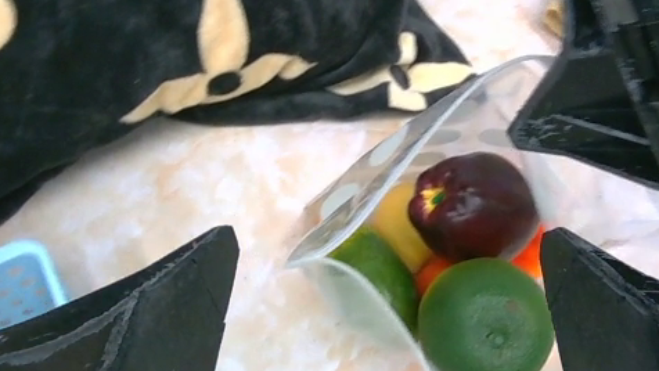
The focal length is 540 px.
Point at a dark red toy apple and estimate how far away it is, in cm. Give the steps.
Pixel: (472, 206)
Edge pixels: (408, 210), (534, 203)
Size in pixels = sqrt((534 - 408)^2 + (210 - 203)^2) = 126 px
Real size: about 7.5 cm
Distance = focal length * real size / size in pixels = 540 * 7.5 / 126 = 32.1 cm
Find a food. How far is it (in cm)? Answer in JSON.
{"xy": [485, 317], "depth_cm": 28.7}
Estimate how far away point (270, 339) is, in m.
0.389
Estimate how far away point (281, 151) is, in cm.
48.1
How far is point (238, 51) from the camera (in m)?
0.415
